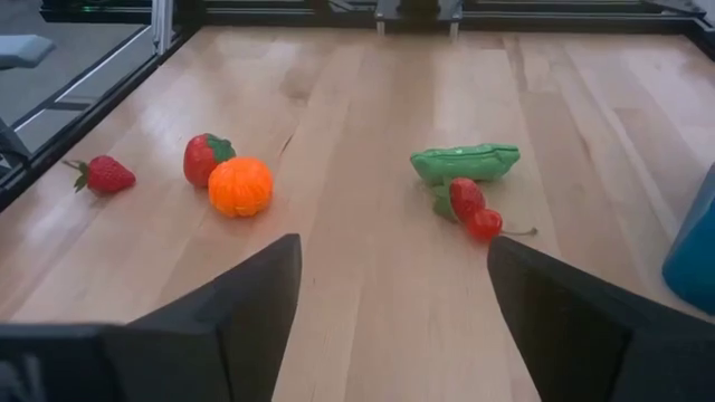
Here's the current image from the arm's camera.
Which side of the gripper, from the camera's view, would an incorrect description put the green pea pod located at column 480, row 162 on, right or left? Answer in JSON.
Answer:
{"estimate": "left"}
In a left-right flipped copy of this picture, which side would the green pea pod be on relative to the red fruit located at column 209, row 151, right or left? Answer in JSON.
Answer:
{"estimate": "left"}
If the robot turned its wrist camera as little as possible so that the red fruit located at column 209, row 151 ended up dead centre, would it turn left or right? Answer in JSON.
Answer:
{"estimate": "left"}
